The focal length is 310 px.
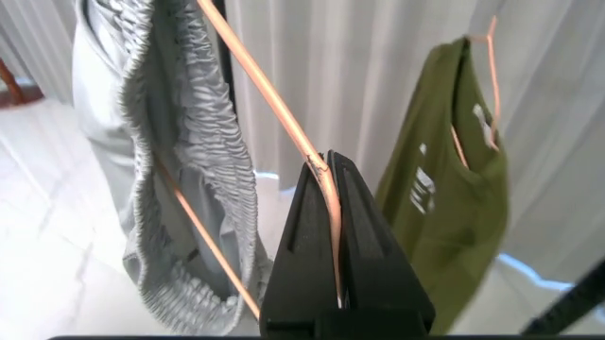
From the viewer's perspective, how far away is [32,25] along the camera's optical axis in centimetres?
190.1

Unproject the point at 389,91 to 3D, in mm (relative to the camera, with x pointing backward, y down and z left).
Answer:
(-1115, -281, -336)

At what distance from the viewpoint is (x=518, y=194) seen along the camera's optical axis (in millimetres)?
1079

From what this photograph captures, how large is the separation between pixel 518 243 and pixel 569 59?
733 millimetres

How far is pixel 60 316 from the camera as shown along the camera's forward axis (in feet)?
3.622

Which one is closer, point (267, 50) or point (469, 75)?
point (469, 75)

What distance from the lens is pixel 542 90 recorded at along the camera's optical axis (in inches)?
34.27

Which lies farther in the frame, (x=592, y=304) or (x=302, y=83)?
(x=302, y=83)

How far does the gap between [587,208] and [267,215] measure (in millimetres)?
1257

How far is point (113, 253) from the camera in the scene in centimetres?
132.8

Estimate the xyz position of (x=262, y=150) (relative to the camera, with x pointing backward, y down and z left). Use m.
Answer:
(-1.648, -0.092, 0.195)

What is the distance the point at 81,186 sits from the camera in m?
1.652

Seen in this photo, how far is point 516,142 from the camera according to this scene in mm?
1003

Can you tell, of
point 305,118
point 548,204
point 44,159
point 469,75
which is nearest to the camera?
point 469,75

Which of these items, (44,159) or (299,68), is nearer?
(299,68)

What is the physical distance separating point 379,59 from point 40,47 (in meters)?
2.261

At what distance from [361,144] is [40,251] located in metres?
1.482

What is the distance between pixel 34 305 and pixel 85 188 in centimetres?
67.1

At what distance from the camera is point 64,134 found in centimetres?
203.7

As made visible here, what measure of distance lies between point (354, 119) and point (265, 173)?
68.6cm

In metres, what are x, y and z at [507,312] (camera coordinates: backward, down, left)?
(-1.119, 0.546, -0.787)

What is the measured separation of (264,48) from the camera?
50.54 inches

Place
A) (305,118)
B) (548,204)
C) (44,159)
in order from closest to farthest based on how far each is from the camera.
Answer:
(548,204)
(305,118)
(44,159)
